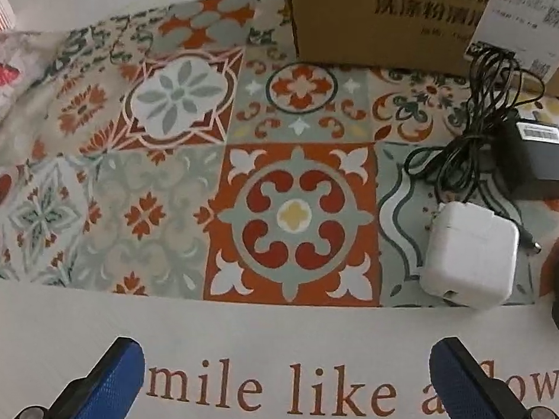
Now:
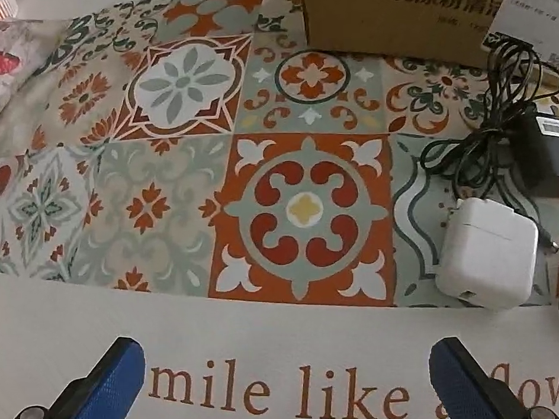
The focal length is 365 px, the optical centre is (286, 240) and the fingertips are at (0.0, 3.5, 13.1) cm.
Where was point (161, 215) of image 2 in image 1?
[157, 222]
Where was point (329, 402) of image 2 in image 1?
[319, 399]
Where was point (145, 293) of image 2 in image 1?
[143, 297]
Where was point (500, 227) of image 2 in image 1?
[481, 229]
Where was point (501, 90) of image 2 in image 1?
[483, 97]
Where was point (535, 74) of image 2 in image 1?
[516, 80]
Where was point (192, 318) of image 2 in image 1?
[188, 320]
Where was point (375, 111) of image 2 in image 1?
[361, 121]
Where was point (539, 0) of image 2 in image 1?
[519, 9]
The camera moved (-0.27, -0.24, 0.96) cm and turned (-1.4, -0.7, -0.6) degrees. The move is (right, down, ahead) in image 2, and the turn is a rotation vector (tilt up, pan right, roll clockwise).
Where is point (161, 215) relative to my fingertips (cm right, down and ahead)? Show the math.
In image 1: (157, 222)
Lens distortion: small
With the camera's turn undone = (157, 222) rotated by (1.4, 0.7, 0.6) degrees = (162, 212)
Shift in y = 212 − 215 = -3 px, too small to triangulate
Estimated depth ≈ 20.2 cm
Right of the camera ≈ -7.2 cm
Down from the camera ≈ -1.4 cm
Offset = (right, down, depth) − fingertips = (-7.2, -1.4, 20.2) − (0.0, 3.5, 13.1) = (-7.2, -4.9, 7.1) cm
Between the fingers? no
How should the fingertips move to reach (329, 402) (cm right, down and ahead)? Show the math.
In image 1: (319, 399)
Lens distortion: too large to triangulate
Estimated depth ≈ 15.8 cm
Right of the camera ≈ 2.0 cm
Down from the camera ≈ 7.6 cm
Offset = (right, down, depth) − fingertips = (2.0, 7.6, 15.8) − (0.0, 3.5, 13.1) = (2.0, 4.1, 2.7) cm
Between the fingers? no
